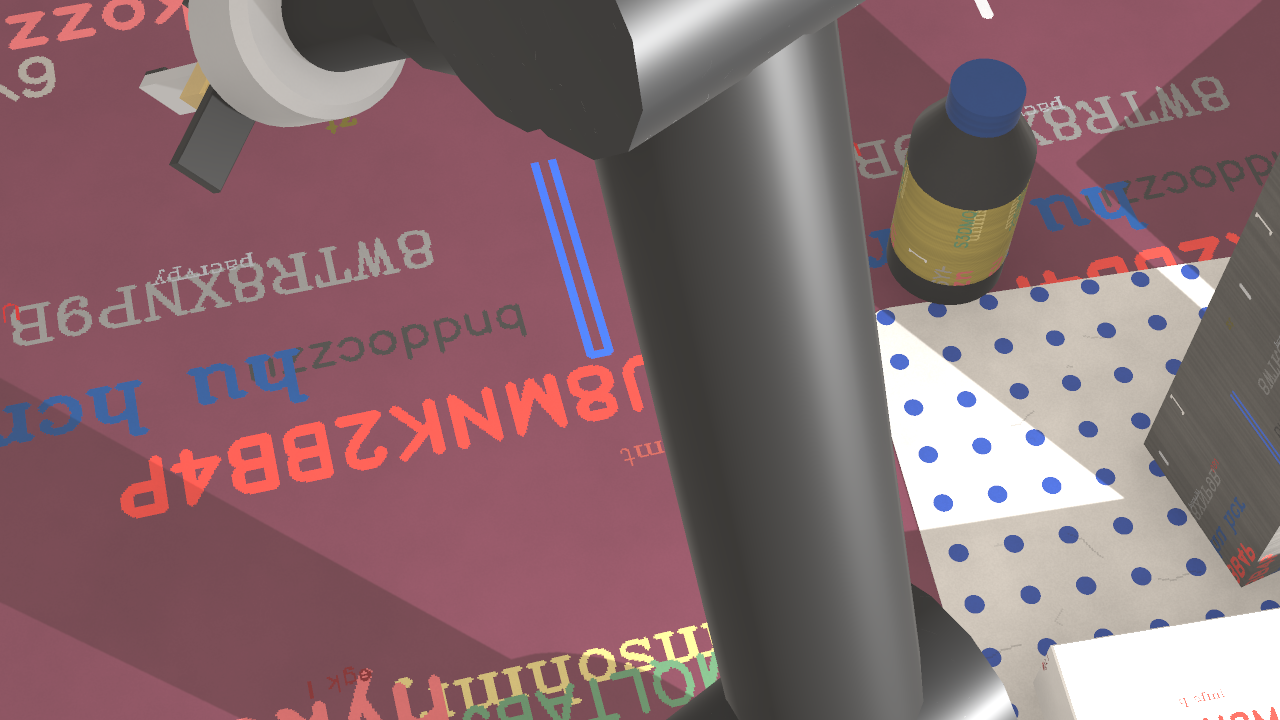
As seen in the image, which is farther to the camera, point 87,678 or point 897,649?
point 87,678

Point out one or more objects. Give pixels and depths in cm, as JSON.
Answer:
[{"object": "bottle", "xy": [963, 186], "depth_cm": 80.4}]

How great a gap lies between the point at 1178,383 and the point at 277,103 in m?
0.369

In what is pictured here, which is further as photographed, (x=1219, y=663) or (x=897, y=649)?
(x=1219, y=663)

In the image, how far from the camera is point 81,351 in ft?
2.785

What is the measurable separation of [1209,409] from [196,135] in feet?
1.298

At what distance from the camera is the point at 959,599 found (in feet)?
2.608

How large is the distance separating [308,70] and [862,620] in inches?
10.89

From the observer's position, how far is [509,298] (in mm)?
869

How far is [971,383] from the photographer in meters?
0.850

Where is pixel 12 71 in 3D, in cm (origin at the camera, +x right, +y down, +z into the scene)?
(-29.3, -13.5, 93.1)

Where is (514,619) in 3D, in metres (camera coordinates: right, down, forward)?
(-0.049, 0.102, 0.786)

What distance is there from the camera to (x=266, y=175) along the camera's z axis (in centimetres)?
90.2

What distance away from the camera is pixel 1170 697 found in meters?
0.735

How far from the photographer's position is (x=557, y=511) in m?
0.813

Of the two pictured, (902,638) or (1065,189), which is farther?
(1065,189)

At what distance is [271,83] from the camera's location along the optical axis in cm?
66.0

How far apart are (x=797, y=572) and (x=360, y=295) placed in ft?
1.334
